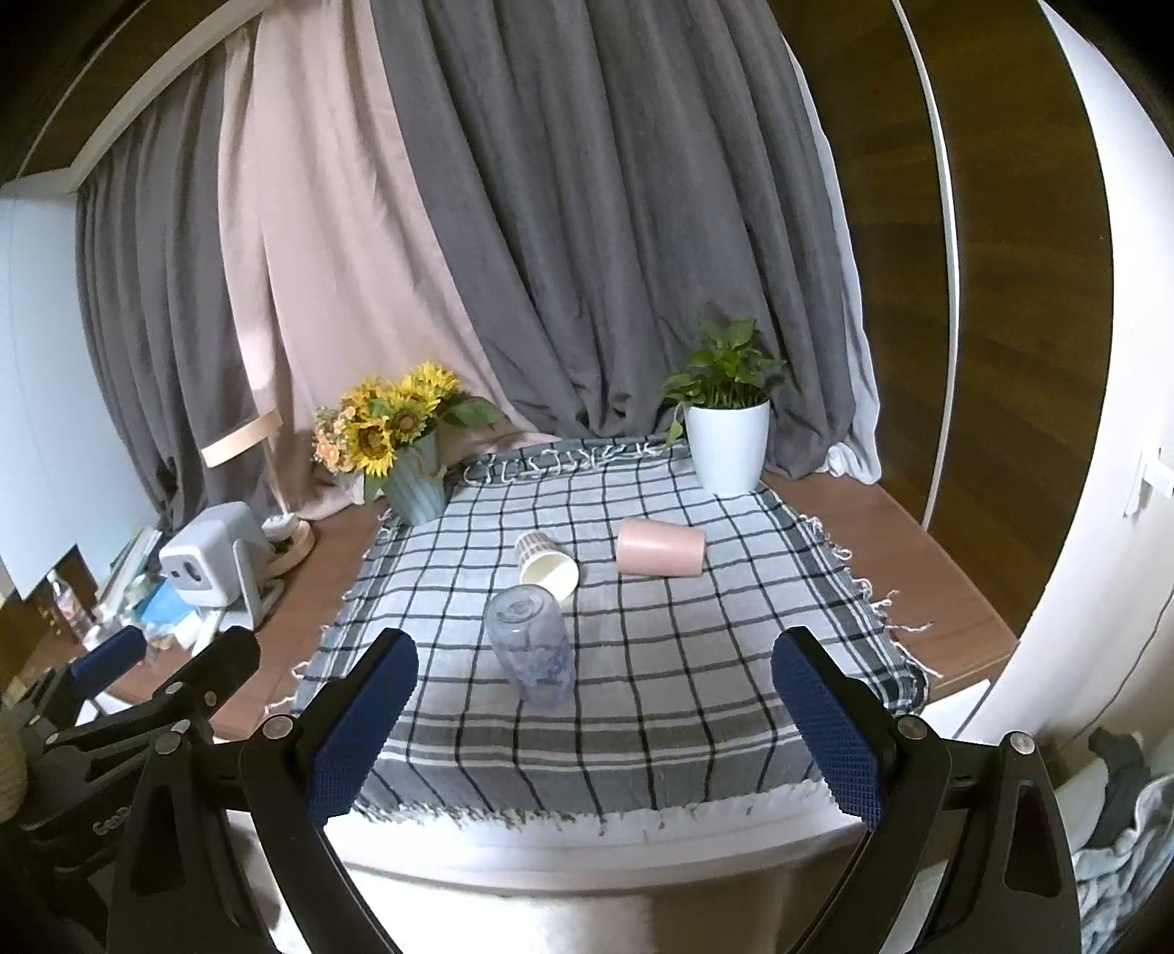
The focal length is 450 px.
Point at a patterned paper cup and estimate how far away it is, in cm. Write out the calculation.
Position in the image: (545, 566)
Edge pixels: (514, 550), (578, 581)
Span in pixels = √((578 − 514)² + (581 − 550)²) = 71 px
True span ≈ 9.1 cm
Depth = focal length × true span / span in pixels = 450 × 9.1 / 71 = 57.7 cm
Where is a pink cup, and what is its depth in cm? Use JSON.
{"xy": [661, 547], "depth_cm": 54.5}
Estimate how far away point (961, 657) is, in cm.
35.5
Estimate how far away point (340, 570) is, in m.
0.71
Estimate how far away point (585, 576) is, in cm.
60.4
